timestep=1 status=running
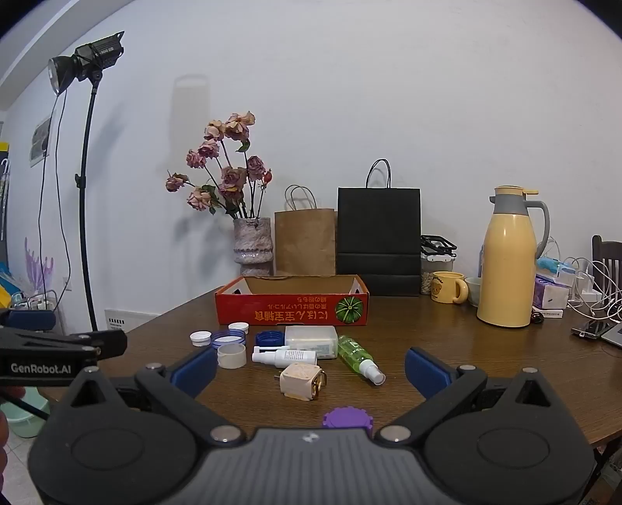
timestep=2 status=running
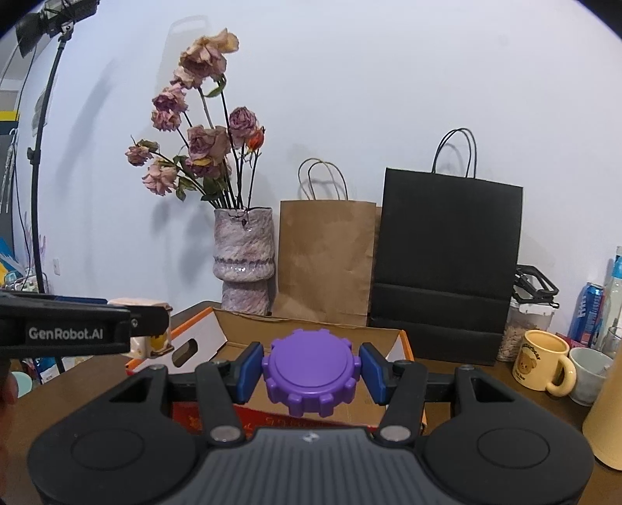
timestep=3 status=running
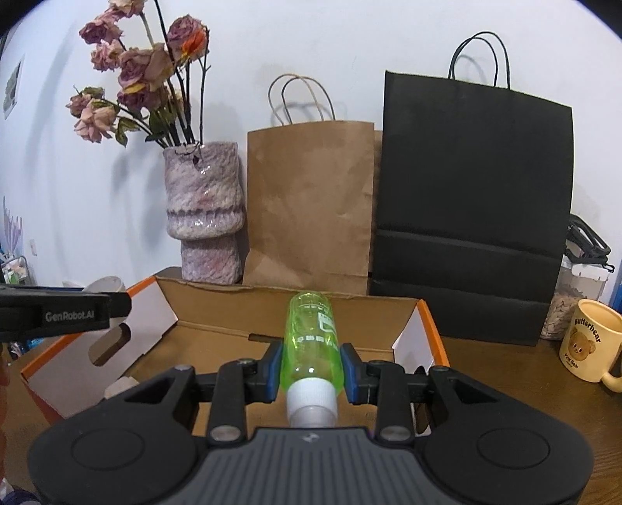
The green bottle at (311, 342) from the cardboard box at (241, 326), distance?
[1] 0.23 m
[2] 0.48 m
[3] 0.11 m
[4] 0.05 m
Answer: 1
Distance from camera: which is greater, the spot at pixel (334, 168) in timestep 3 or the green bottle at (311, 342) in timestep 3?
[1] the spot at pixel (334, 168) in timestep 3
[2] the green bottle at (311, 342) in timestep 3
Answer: 1
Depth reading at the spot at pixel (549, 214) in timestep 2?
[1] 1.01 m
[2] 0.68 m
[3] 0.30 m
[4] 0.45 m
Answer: 4
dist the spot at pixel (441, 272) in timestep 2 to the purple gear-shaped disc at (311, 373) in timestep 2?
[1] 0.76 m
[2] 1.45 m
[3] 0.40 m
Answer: 3
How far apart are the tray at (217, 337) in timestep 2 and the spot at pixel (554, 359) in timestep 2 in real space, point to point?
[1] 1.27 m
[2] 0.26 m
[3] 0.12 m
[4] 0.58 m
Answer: 4
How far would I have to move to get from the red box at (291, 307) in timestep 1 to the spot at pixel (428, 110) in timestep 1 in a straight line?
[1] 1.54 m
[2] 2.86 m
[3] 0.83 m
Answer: 3
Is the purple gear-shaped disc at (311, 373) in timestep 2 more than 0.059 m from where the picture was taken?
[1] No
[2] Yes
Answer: 2
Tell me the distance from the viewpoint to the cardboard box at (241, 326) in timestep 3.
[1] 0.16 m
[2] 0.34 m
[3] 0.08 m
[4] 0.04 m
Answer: 2
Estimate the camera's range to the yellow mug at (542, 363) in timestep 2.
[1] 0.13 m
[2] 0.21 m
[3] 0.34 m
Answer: 3
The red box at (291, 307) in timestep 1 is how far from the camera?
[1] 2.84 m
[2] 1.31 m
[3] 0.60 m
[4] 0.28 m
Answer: 3
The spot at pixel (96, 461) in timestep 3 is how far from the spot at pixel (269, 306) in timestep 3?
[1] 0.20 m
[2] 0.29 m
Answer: 2
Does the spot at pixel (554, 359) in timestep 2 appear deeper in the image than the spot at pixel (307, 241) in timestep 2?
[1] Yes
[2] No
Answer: 2
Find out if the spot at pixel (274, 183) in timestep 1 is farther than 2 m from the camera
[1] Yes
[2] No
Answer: 2
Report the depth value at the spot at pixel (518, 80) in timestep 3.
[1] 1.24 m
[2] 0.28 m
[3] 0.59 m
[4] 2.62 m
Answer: 2
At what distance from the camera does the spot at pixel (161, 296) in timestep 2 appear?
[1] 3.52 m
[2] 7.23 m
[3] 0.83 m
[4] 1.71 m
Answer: 3
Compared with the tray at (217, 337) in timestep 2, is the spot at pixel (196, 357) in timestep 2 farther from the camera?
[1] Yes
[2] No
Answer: 2
